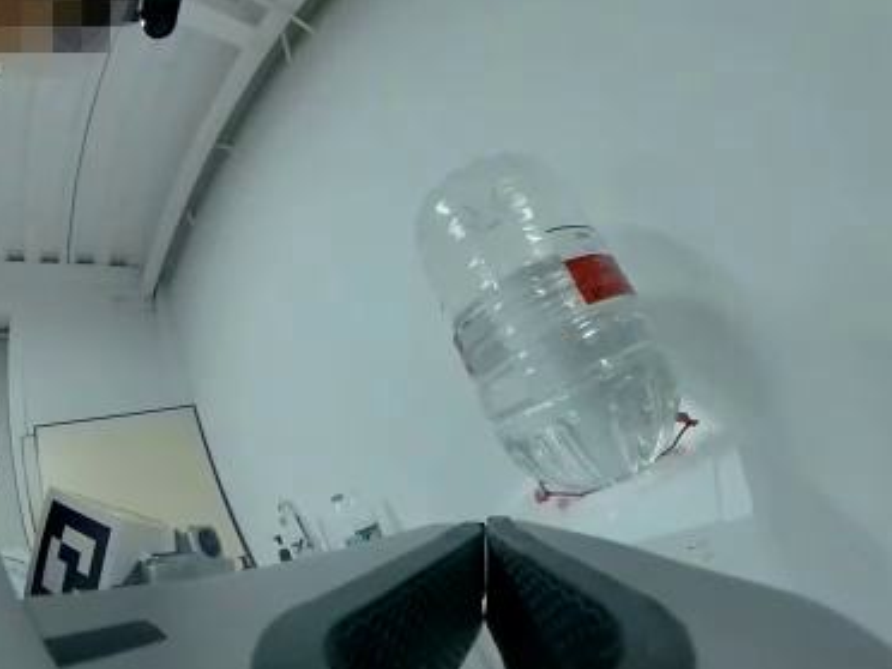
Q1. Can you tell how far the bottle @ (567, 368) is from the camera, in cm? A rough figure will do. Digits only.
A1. 37

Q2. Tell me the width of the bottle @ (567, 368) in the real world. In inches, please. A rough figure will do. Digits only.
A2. 8

